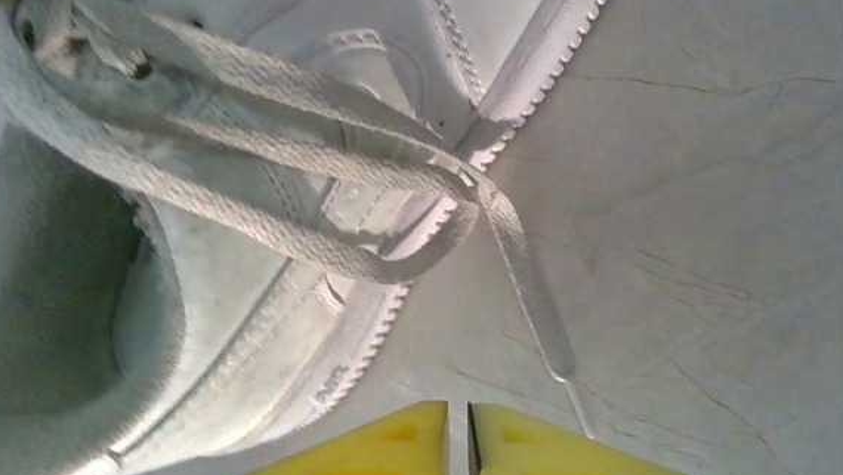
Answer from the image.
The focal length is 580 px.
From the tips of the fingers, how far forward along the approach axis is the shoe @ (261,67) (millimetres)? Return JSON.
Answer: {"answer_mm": 43}
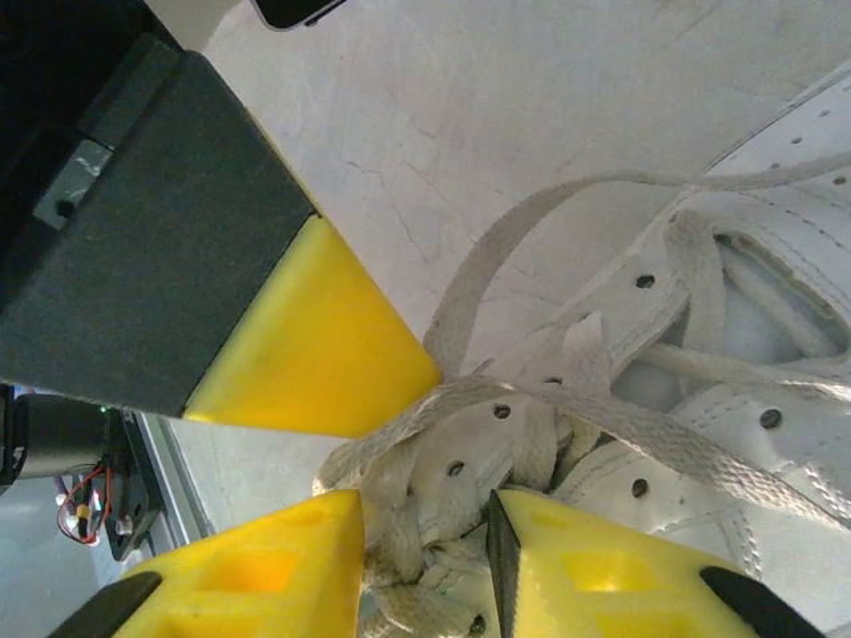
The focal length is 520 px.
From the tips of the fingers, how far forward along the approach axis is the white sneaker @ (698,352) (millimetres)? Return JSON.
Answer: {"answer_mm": 17}
